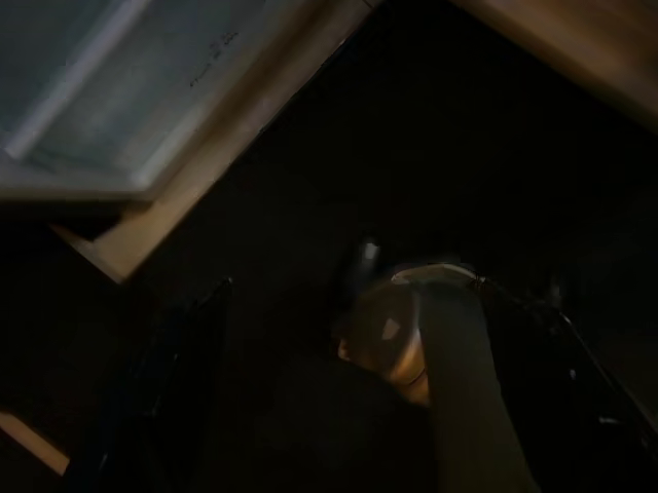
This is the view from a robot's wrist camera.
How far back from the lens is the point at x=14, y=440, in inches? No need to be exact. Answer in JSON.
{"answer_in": 23}
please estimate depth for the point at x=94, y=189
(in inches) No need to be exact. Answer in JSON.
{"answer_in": 15}
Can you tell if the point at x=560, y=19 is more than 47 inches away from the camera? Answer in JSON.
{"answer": false}
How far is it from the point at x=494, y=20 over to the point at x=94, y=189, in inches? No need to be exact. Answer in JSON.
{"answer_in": 22}
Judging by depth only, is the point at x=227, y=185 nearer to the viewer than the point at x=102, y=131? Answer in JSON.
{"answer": false}
